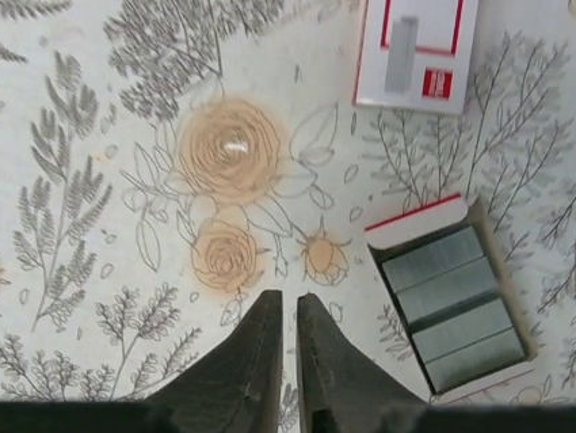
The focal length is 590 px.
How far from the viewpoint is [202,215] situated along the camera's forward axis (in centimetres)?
23.0

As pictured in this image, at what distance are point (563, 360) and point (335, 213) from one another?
0.350ft

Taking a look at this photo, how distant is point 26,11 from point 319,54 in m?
0.113

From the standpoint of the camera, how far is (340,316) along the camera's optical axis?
0.759 feet

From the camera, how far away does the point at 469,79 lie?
0.718 ft

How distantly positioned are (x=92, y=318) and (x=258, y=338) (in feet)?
0.485

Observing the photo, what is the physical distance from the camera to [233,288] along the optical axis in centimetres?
23.3

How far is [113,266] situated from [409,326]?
0.120 m

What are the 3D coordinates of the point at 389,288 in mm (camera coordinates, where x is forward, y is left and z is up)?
(225, -39, -28)

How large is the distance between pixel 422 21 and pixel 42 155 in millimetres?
152

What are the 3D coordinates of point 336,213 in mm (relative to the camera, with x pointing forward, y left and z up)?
(227, -19, 1)

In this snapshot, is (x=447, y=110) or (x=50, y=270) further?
(x=50, y=270)

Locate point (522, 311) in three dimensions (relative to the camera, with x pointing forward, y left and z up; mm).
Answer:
(226, -91, -37)

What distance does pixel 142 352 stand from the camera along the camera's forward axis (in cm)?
23.8

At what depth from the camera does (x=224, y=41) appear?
0.223m

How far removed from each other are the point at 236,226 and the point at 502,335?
4.40 inches

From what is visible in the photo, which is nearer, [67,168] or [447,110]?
[447,110]

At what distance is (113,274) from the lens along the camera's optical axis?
0.235 m

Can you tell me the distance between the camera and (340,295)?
0.230m

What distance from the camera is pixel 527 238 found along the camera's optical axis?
223 millimetres
